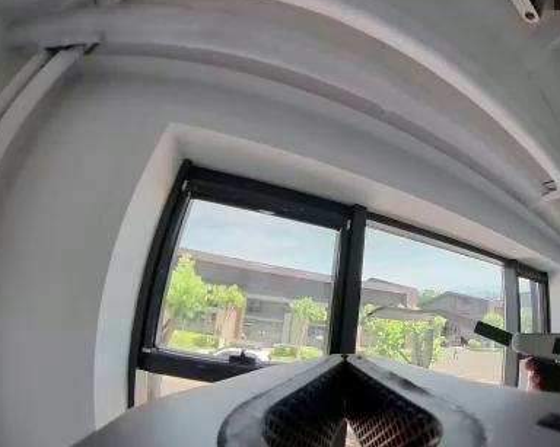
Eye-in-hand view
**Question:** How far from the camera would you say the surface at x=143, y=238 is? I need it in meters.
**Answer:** Approx. 0.880 meters.

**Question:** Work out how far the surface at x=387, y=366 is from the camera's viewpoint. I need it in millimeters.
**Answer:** Approx. 78 millimeters.

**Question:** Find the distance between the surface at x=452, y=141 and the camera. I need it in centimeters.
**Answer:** Approx. 80.0 centimeters.

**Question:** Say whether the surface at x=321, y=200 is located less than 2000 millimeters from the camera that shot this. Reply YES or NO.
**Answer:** YES.

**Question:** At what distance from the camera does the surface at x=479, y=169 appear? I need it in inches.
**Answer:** Approx. 34.9 inches.

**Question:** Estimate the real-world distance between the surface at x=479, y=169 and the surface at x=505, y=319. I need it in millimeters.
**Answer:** Approx. 1525 millimeters.

